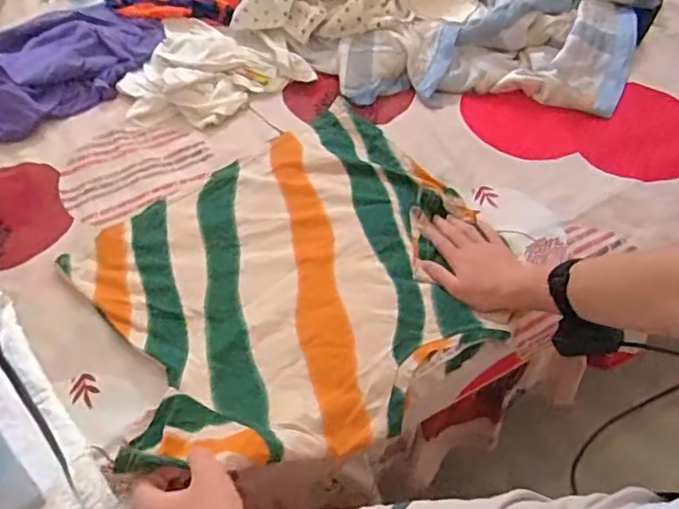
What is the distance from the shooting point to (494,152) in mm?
922

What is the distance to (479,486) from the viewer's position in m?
1.031

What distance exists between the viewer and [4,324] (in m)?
0.753

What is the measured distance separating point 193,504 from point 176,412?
0.564 feet

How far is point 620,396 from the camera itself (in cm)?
103.1

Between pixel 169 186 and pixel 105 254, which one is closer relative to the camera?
pixel 105 254

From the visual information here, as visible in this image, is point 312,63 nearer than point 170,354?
No

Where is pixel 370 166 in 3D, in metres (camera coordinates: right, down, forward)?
(0.047, -0.133, 0.920)

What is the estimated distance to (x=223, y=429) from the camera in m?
0.634

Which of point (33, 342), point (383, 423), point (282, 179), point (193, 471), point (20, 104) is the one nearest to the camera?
point (193, 471)

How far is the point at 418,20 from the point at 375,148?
309mm

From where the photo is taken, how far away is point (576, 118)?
0.965 metres

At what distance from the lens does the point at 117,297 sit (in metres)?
0.782

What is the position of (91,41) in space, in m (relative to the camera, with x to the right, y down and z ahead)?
(-0.432, -0.374, 1.099)

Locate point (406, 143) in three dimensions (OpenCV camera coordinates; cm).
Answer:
(10.5, -17.3, 93.7)

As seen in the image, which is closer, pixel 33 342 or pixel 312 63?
pixel 33 342

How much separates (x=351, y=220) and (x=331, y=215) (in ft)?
0.096

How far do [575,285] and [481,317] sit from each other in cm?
15.7

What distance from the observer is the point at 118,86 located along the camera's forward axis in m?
1.047

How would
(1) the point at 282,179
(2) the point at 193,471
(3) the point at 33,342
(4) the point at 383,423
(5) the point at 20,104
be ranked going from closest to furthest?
(2) the point at 193,471
(4) the point at 383,423
(3) the point at 33,342
(1) the point at 282,179
(5) the point at 20,104

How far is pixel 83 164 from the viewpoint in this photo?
964 mm

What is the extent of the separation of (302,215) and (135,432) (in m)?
0.358

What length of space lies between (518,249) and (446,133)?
0.249 meters
